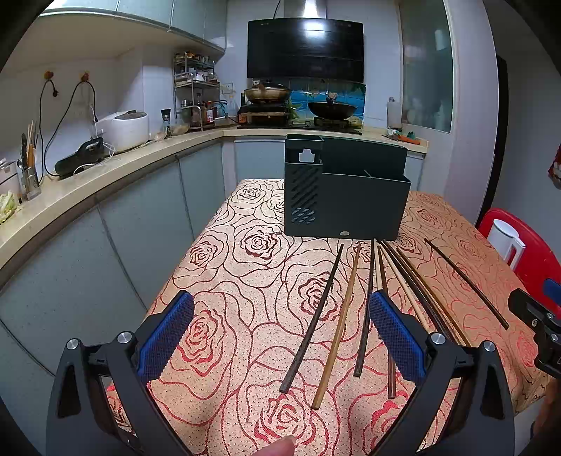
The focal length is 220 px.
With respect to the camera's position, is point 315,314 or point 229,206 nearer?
point 315,314

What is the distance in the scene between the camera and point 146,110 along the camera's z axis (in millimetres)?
907

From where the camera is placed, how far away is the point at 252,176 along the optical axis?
125.4cm

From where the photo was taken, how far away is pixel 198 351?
186mm

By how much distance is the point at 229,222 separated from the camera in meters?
0.413

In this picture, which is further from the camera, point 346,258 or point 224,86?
point 224,86

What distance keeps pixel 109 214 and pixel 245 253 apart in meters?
0.467

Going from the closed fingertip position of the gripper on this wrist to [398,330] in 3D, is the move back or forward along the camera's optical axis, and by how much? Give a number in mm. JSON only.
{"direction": "back", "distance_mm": 55}

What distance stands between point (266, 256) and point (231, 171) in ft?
3.472

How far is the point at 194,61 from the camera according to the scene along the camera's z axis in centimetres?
104.2

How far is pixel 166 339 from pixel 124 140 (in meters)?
1.083

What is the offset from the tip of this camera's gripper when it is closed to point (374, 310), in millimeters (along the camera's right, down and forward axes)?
(51, 7, -27)

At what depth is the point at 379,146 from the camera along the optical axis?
0.314 m

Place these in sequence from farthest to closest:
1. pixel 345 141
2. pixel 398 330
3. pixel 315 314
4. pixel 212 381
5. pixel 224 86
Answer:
1. pixel 224 86
2. pixel 345 141
3. pixel 315 314
4. pixel 212 381
5. pixel 398 330

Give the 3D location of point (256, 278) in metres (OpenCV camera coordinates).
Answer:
(-0.032, 0.060, 0.284)

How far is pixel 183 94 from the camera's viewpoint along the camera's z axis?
1.142 metres

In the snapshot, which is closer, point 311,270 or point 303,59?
point 311,270

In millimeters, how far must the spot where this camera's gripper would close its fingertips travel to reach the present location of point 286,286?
145

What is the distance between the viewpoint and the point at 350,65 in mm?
1125

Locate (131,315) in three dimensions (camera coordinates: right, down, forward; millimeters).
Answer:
(-507, 280, 571)

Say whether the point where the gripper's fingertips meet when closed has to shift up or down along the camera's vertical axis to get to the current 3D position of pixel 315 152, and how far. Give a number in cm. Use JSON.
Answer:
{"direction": "up", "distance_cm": 15.1}

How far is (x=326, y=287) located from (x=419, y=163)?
1159 mm

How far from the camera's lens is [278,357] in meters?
0.186

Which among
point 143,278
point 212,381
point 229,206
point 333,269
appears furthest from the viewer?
point 143,278

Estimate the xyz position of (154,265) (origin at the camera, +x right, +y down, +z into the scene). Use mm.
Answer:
(-471, 121, 707)

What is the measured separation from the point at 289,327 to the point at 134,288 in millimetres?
635

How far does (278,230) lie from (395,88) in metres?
1.660
